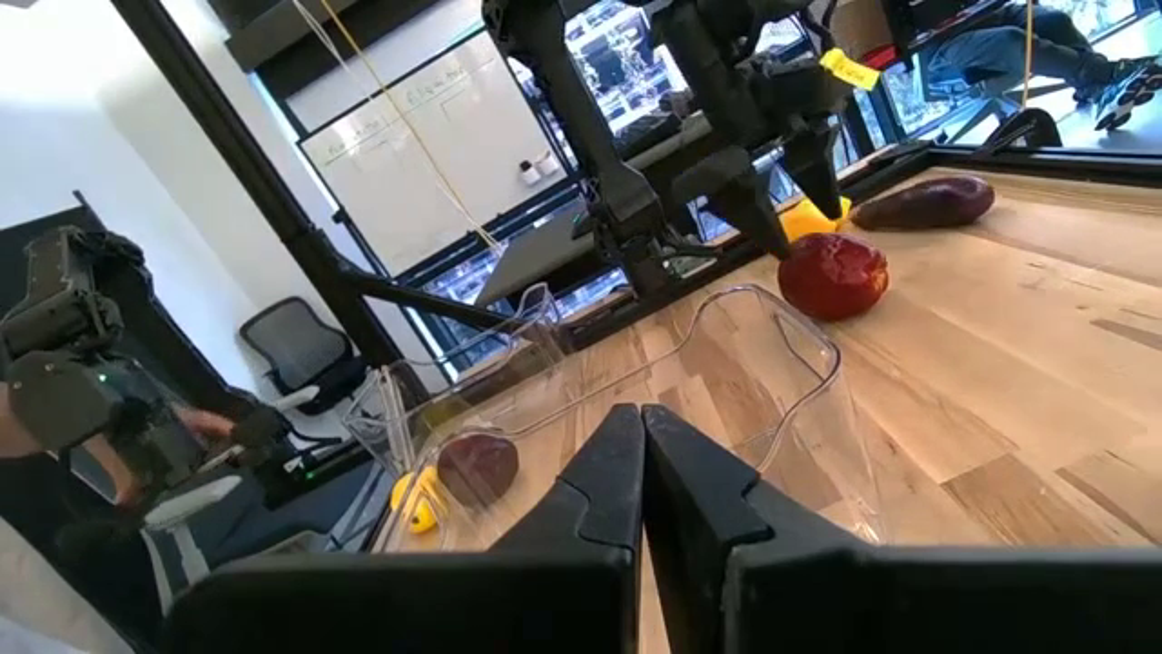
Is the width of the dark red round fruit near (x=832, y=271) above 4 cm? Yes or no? Yes.
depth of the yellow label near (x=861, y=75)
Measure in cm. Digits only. 41.8
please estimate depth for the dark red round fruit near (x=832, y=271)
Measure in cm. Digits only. 48.6
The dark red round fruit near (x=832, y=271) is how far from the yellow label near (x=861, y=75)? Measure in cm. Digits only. 15.0
